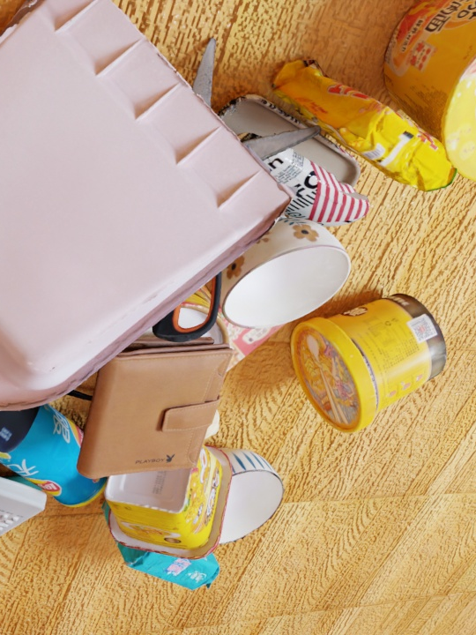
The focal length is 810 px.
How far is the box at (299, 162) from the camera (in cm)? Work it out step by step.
Endpoints: (256, 95), (336, 226)
Actual size ≈ 12.8 cm
Size in pixels = √((336 - 256)² + (226 - 95)²) = 153 px
Depth = focal length · actual size / size in pixels = 810 · 12.8 / 153 = 67.8 cm
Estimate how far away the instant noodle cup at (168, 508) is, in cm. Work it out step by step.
Endpoints: (105, 495), (228, 495)
Actual size ≈ 11.8 cm
Size in pixels = 228 - 105 = 123 px
Depth = focal length · actual size / size in pixels = 810 · 11.8 / 123 = 77.7 cm
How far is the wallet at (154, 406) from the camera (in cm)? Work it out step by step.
Endpoints: (80, 472), (226, 339)
Actual size ≈ 15.7 cm
Size in pixels = √((226 - 80)² + (472 - 339)²) = 197 px
Depth = focal length · actual size / size in pixels = 810 · 15.7 / 197 = 64.6 cm
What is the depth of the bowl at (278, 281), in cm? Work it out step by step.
Endpoints: (223, 272), (349, 272)
Actual size ≈ 10.7 cm
Size in pixels = 349 - 223 = 126 px
Depth = focal length · actual size / size in pixels = 810 · 10.7 / 126 = 68.8 cm
